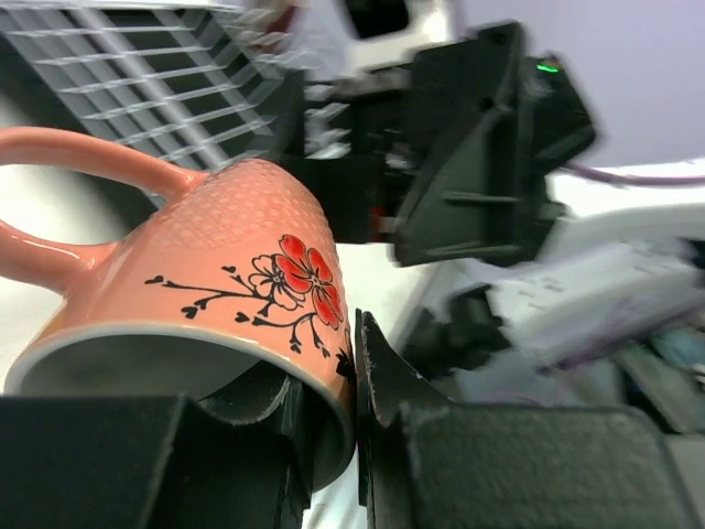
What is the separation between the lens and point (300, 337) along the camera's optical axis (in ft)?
0.298

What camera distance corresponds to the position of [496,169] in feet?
0.641

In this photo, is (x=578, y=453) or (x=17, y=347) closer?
(x=578, y=453)

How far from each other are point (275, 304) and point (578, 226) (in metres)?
0.307

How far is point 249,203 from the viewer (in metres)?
0.119

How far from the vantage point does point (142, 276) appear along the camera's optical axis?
0.297 feet

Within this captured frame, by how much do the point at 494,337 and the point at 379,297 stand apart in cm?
18.6

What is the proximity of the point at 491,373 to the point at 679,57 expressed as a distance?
1.687 ft

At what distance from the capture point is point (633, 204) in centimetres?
33.3

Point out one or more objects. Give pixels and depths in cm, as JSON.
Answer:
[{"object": "pink mug", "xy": [220, 254], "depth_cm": 9.7}]

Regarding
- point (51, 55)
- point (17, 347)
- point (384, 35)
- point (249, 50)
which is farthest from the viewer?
point (249, 50)

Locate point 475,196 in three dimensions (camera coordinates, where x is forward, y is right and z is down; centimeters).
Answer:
(18.0, 4.9, -3.0)

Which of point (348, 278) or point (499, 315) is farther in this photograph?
point (348, 278)

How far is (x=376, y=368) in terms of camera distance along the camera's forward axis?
87 mm

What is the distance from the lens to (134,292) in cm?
8.6

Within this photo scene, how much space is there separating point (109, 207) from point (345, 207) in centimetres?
28.1

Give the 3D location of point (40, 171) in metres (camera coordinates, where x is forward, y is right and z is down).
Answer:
(0.379, -0.285, -0.086)

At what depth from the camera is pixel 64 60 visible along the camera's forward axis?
1.296 feet
